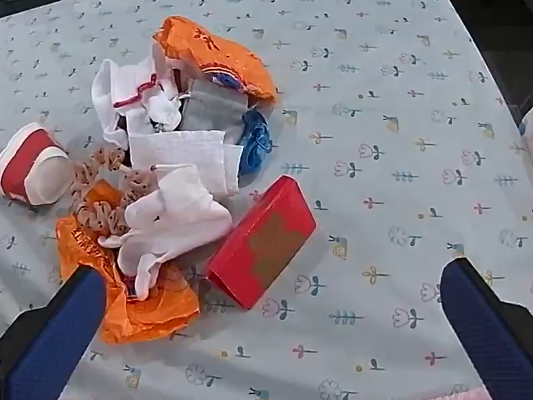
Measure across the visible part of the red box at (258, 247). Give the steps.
Real size ≈ 9.4 cm
Endpoints: (223, 291), (302, 194)
Size in pixels = √((302 - 223)² + (291 - 194)²) = 125 px
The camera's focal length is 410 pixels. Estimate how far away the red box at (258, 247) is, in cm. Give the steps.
Depth = focal length × real size / size in pixels = 410 × 9.4 / 125 = 30.8 cm
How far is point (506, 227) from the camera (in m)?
0.307
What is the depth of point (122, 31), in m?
0.522
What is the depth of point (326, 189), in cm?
35.1
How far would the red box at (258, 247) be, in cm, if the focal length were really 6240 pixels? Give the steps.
Depth = focal length × real size / size in pixels = 6240 × 9.4 / 125 = 469.2 cm
